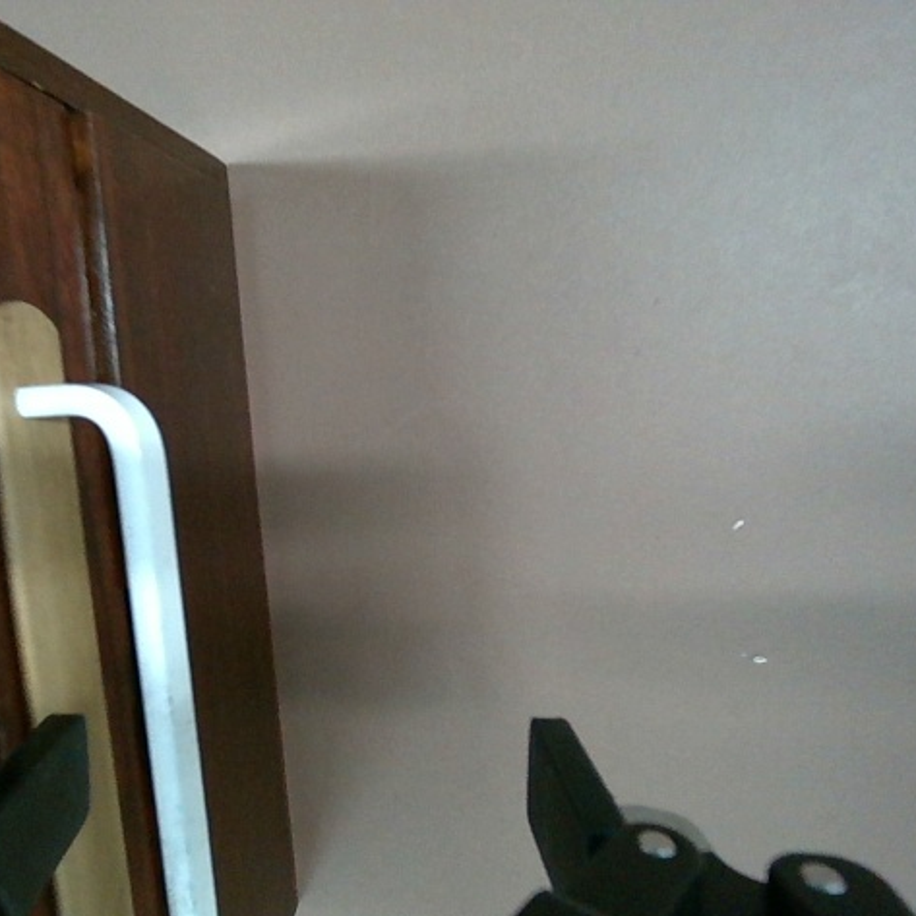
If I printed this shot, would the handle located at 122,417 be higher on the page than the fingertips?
yes
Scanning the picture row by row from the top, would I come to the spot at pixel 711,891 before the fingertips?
no
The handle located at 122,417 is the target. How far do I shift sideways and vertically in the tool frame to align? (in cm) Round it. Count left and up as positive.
[4, 7]
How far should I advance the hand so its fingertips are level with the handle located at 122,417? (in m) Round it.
0.02
